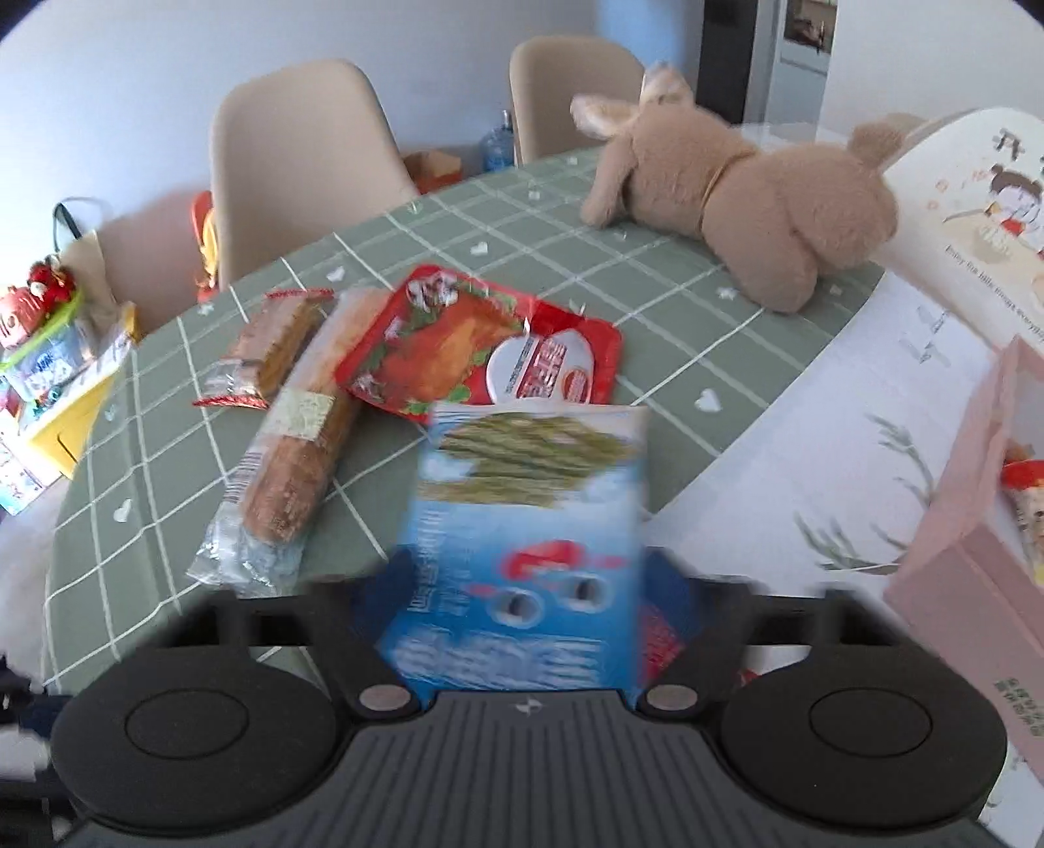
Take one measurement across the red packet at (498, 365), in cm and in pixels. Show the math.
Physical span ≈ 12.5 cm
Edge pixels: (372, 325), (609, 401)
Span in pixels = √((609 − 372)² + (401 − 325)²) = 249 px
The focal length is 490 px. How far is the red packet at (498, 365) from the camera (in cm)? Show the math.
Distance = focal length × physical span / span in pixels = 490 × 12.5 / 249 = 24.6 cm
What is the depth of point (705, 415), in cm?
23.2
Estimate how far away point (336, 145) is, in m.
0.85
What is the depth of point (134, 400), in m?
0.26
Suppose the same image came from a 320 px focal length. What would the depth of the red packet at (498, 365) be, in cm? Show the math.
Distance = focal length × physical span / span in pixels = 320 × 12.5 / 249 = 16.1 cm
